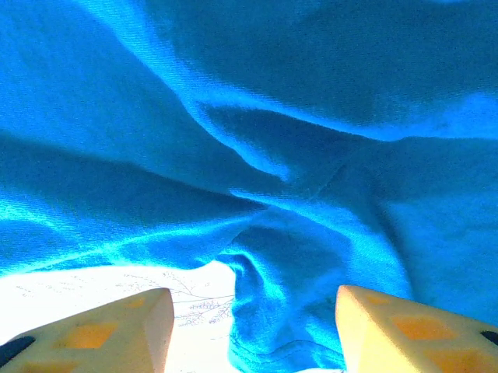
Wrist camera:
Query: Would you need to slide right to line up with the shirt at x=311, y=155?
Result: yes
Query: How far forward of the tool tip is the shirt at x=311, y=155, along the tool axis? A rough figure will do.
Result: The shirt at x=311, y=155 is 3 centimetres ahead.
